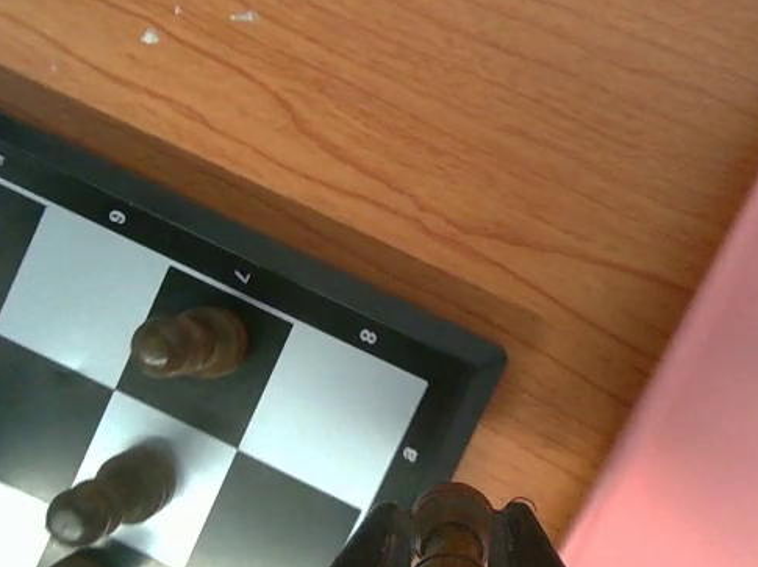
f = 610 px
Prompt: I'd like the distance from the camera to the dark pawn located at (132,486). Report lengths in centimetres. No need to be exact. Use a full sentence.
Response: In this image, the depth of the dark pawn located at (132,486) is roughly 13 cm.

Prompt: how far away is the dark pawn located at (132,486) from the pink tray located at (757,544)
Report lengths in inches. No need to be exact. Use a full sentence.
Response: The pink tray located at (757,544) and the dark pawn located at (132,486) sit about 6 in from each other.

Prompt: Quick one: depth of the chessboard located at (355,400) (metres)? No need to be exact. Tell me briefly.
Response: The chessboard located at (355,400) sits 0.14 m from the camera.

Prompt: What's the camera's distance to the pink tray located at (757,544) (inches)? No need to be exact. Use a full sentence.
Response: The z-distance from the camera to the pink tray located at (757,544) is 6 in.

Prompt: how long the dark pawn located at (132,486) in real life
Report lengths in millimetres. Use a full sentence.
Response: From one end to the other, the dark pawn located at (132,486) is roughly 28 mm.

